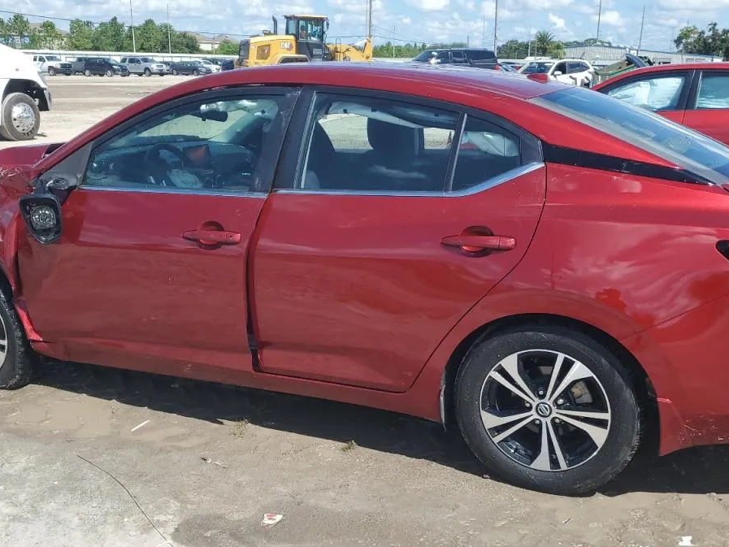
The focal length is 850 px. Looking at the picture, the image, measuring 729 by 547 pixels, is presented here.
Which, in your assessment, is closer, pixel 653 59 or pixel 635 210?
pixel 635 210

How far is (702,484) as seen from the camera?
3629 mm

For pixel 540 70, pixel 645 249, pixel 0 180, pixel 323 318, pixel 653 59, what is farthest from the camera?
pixel 653 59

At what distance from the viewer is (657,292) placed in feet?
10.1

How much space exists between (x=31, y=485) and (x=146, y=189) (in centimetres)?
142

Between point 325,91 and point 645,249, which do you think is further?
point 325,91

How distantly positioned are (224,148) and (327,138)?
54 cm

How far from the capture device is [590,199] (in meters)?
3.22

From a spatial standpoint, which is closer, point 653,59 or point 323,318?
point 323,318

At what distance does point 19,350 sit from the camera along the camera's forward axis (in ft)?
14.9

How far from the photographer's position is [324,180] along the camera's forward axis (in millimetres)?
3722

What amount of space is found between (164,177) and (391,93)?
1.17m

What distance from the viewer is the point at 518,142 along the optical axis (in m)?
3.42

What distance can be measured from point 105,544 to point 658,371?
86.1 inches

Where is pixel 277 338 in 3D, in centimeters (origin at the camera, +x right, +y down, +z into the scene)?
(-39, 29, 381)

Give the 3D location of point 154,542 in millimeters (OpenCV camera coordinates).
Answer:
(-803, 1026, 3227)

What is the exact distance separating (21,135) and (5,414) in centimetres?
1547

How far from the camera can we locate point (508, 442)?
140 inches

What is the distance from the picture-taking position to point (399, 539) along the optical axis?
3.24 metres

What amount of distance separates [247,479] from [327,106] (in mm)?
1678

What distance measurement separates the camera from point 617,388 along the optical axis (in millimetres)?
3255

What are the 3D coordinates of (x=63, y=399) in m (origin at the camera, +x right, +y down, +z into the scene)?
(-1.63, 0.69, 4.62)

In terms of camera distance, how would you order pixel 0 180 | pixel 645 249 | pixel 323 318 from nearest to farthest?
pixel 645 249, pixel 323 318, pixel 0 180
